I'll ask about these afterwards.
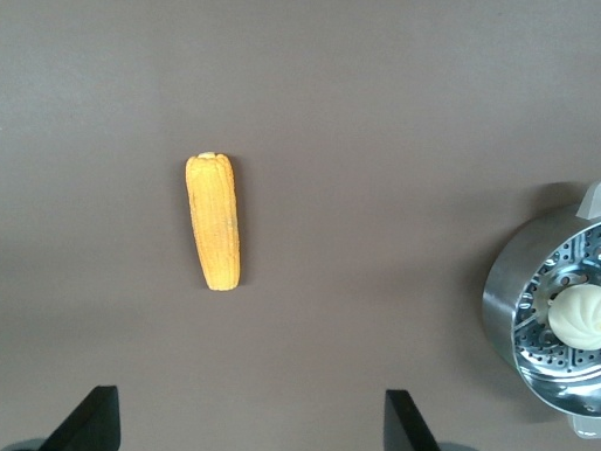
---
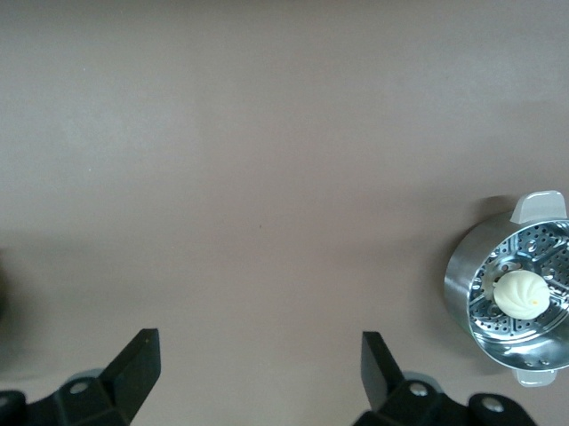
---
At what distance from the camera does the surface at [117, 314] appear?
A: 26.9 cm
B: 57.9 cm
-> B
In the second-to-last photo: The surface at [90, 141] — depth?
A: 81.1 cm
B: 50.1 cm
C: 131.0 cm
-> B
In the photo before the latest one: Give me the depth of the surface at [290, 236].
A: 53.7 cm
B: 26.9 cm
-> A
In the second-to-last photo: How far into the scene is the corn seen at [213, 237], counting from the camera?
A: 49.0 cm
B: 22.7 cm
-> A
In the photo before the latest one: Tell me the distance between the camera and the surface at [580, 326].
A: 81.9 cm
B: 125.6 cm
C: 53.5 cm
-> C
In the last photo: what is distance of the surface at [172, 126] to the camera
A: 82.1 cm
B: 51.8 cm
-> B
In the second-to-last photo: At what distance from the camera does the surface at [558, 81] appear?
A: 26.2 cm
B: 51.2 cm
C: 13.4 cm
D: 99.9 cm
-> B
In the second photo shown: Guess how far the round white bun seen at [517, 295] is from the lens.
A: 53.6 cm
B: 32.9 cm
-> A
